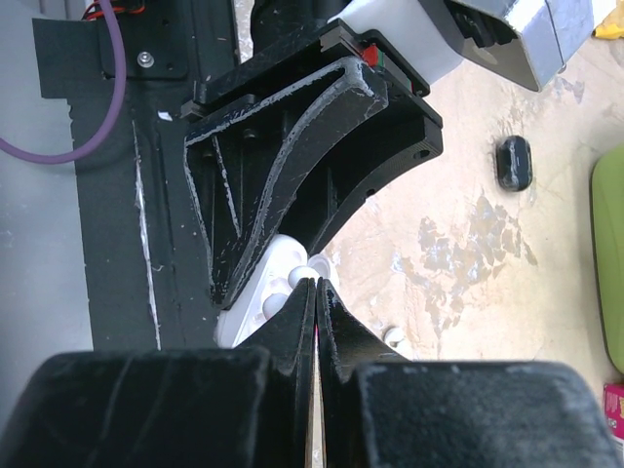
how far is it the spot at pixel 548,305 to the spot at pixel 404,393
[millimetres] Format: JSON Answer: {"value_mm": 530}
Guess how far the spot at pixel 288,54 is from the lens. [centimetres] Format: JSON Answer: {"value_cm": 14.4}
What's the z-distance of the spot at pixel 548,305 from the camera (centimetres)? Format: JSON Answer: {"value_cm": 47.6}
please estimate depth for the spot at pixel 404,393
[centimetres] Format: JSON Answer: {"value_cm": 3.2}
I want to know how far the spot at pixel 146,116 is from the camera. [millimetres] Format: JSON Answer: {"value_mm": 336}
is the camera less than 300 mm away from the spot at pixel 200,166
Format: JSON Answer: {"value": true}
